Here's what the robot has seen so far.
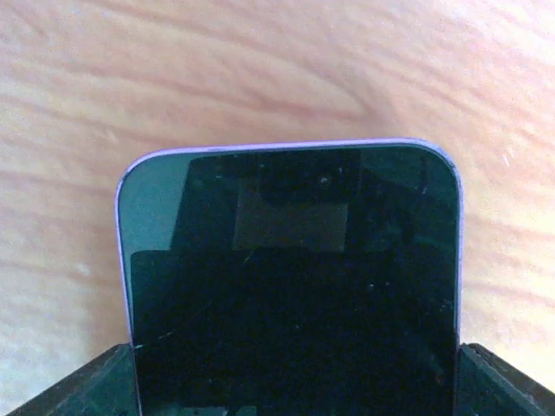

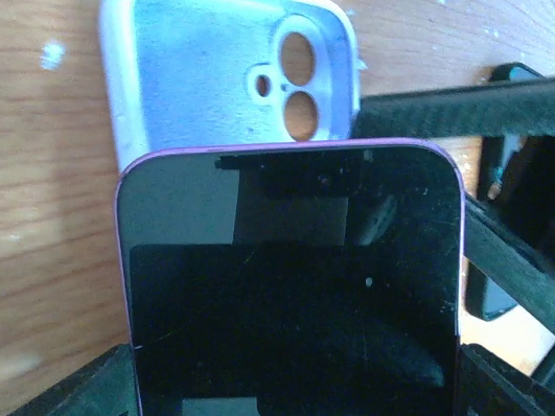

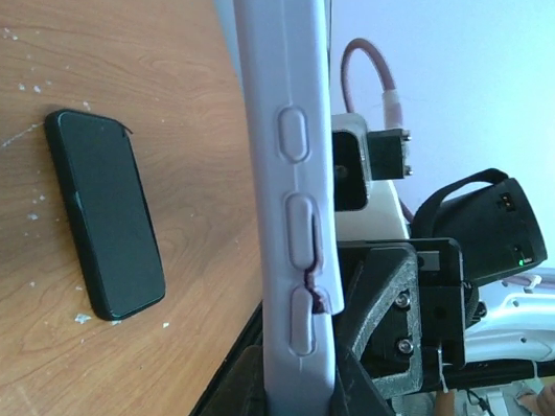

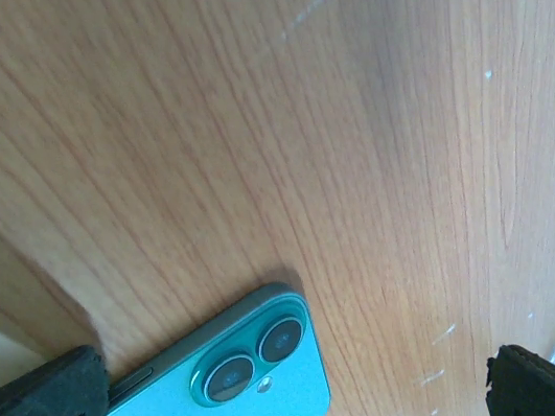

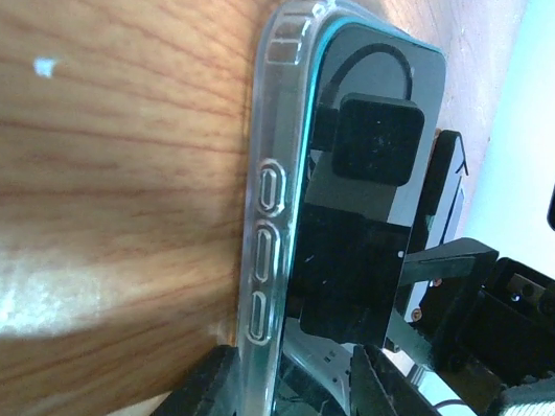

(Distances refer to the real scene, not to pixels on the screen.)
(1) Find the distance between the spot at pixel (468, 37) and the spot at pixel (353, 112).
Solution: roughly 0.227 m
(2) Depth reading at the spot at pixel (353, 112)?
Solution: roughly 0.089 m
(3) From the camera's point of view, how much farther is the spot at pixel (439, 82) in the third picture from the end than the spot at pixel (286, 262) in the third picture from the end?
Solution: roughly 0.629 m
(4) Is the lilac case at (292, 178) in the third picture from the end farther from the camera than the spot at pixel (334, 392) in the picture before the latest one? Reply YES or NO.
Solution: NO
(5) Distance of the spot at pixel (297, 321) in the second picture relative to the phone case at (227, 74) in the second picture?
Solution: roughly 0.069 m
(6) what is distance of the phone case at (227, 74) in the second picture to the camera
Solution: roughly 0.113 m
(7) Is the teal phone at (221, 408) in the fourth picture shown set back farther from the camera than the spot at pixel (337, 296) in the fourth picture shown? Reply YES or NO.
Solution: NO
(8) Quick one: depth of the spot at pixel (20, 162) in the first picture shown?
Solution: roughly 0.089 m
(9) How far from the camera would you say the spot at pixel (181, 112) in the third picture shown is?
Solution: roughly 0.482 m
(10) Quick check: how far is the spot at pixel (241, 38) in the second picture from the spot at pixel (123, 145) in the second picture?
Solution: roughly 0.046 m
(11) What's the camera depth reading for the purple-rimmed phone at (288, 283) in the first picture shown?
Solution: roughly 0.086 m
